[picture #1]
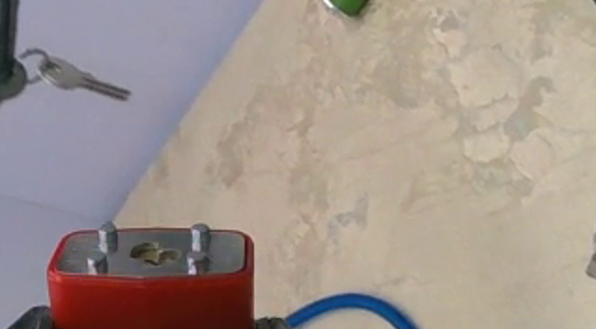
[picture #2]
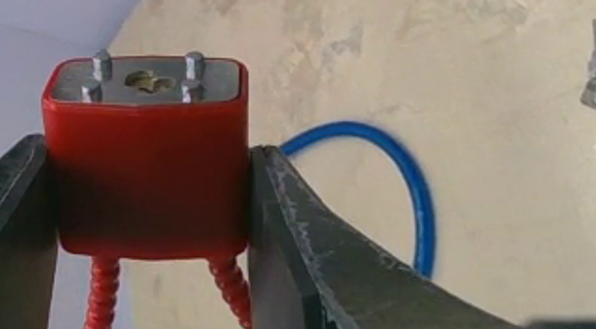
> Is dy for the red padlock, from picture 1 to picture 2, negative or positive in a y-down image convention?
Negative
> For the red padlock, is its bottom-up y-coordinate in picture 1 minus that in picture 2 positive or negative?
Negative
